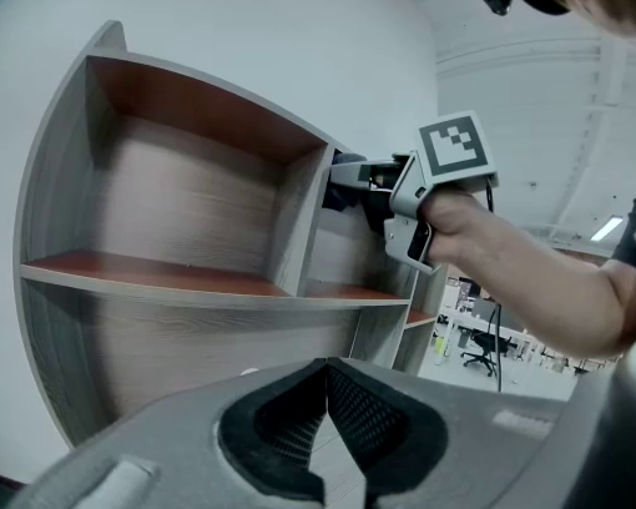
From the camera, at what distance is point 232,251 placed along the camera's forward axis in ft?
1.004

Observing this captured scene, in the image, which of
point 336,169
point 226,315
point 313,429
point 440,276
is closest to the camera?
point 313,429

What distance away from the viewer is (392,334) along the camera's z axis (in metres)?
0.427

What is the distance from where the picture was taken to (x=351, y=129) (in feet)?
1.384

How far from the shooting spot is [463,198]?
0.146 m

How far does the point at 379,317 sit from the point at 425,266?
32.8cm

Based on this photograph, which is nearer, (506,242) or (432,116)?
(506,242)

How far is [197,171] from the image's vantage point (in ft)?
0.844

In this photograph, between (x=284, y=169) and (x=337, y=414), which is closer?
(x=337, y=414)

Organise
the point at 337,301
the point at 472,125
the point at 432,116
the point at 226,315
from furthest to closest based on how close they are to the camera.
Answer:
1. the point at 432,116
2. the point at 226,315
3. the point at 337,301
4. the point at 472,125

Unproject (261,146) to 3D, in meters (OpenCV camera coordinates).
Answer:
(-0.089, -0.168, 0.269)

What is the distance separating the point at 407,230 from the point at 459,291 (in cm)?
273.9

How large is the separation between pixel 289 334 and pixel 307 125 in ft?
1.272

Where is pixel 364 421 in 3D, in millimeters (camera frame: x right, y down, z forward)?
(20, 74, 64)

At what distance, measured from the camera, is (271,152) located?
11.30 inches

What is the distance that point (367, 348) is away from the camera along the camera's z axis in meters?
0.478

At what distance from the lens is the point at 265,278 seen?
30.3 cm

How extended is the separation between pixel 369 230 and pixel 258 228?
11.68 inches

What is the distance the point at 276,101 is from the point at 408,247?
1.184 feet

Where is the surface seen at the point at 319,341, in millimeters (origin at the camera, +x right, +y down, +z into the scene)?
(3, 220, 448)

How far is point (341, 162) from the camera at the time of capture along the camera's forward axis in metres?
0.242

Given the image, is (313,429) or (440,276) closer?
(313,429)

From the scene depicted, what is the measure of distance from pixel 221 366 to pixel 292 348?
0.521 ft
